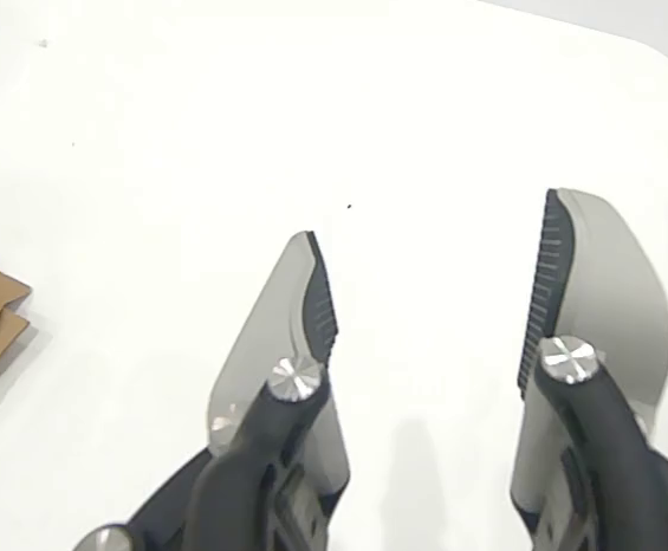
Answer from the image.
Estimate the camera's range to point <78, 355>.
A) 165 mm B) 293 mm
B

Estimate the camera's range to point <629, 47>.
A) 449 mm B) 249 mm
A

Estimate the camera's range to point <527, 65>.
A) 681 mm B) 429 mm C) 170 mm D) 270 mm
B

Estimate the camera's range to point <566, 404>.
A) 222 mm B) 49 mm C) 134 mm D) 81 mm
D

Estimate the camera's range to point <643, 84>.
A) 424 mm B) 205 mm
A

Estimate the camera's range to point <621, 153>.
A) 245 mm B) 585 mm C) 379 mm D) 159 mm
C

